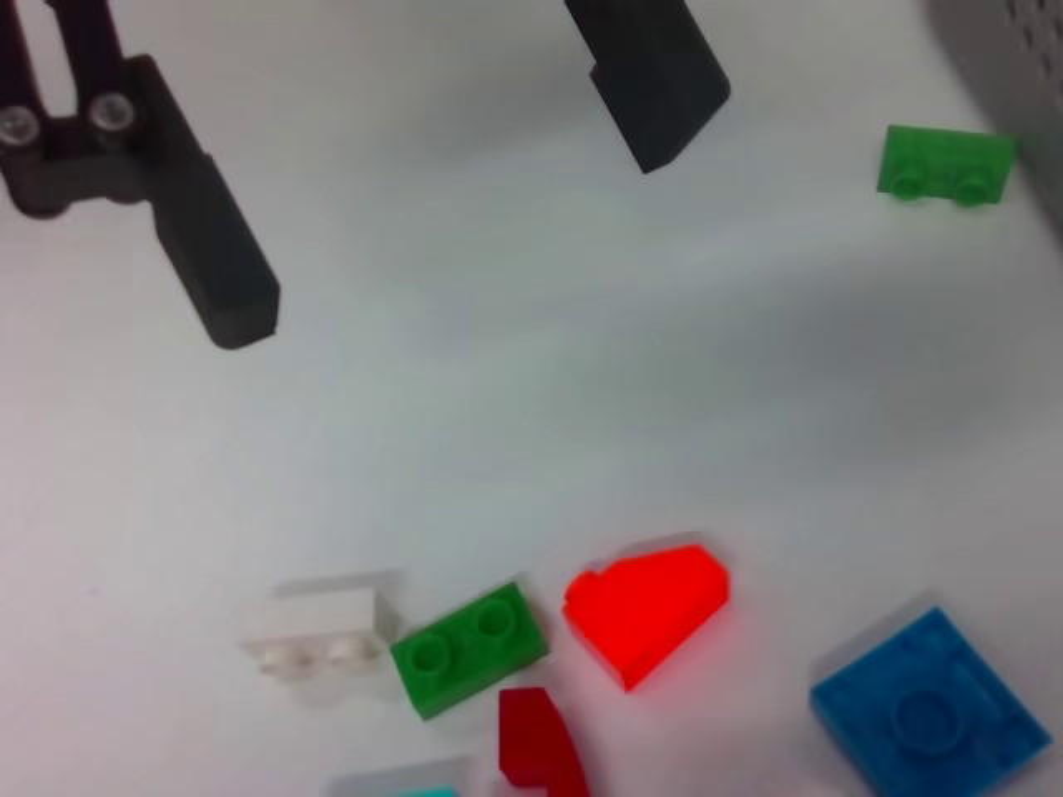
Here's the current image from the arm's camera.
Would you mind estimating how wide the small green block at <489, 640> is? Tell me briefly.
Somewhere near 0.7 in.
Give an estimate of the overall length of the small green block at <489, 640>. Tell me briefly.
Maybe 1.2 in.
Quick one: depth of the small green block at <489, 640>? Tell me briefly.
Somewhere near 8.4 in.
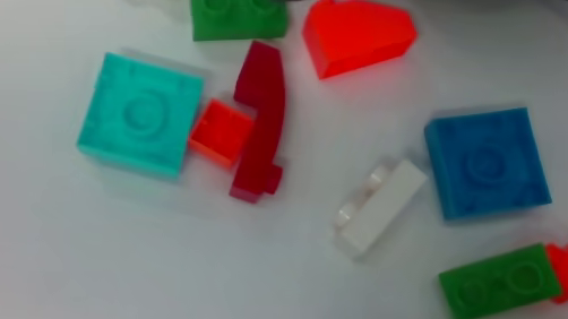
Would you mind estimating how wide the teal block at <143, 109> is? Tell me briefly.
Somewhere near 1.2 in.
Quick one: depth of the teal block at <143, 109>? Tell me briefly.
Somewhere near 8.2 in.
